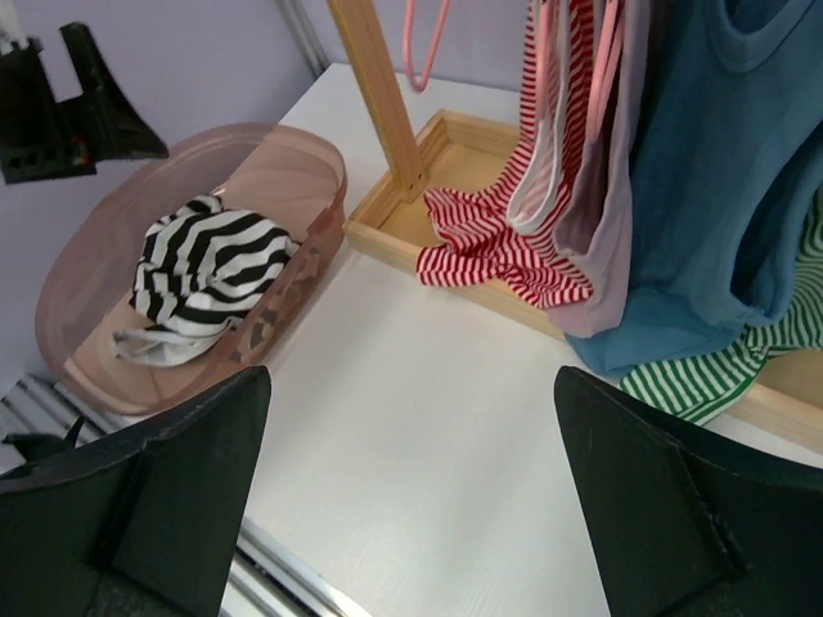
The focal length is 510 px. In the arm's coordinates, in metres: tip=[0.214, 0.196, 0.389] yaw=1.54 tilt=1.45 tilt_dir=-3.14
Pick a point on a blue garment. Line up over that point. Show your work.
Blue garment: at (727, 174)
Spot straight below the gripper: (528, 553)
Error right in the image ≈ 0.164 m
Error up in the image ≈ 0.170 m
Image right, in the arm's axes = (cos(yaw), sin(yaw)) = (cos(1.54), sin(1.54)) = (0.031, 1.000)
Image up, in the arm's axes = (-sin(yaw), cos(yaw)) = (-1.000, 0.031)
Move = error right × image right + error up × image up = 0.164 × (0.031, 1.000) + 0.170 × (-1.000, 0.031) = (-0.165, 0.169) m
New position = tip + move = (0.214, 0.196) + (-0.165, 0.169) = (0.049, 0.365) m
Length of the move = √((-0.165)² + 0.169²) = 0.236 m
Lined up to begin with (within 0.02 m)? 0.236 ≥ 0.02, so no
